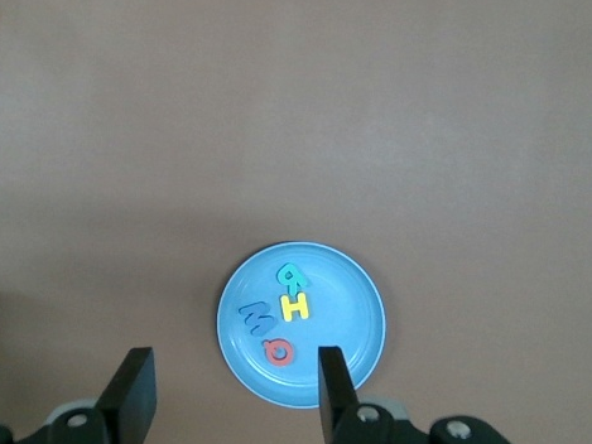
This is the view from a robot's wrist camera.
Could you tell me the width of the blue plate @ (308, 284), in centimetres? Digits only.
19.6
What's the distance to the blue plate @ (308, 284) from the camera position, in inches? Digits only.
23.2
